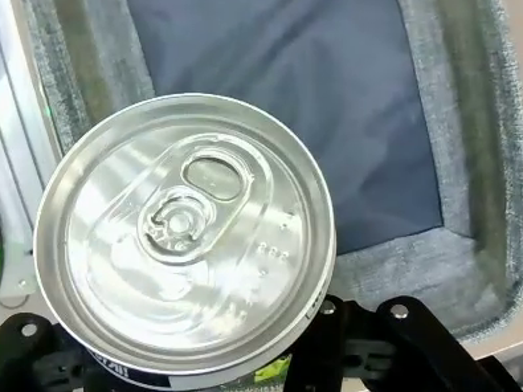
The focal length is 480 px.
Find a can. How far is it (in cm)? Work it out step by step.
Pixel: (184, 244)
Edges: (86, 346), (290, 132)
Apparent size = √((290 - 86)² + (346 - 132)²) = 296 px
Real size ≈ 5.9 cm
Depth = focal length · real size / apparent size = 480 · 5.9 / 296 = 9.6 cm
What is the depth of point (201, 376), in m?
0.081
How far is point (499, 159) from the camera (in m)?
0.220
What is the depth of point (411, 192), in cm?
28.7
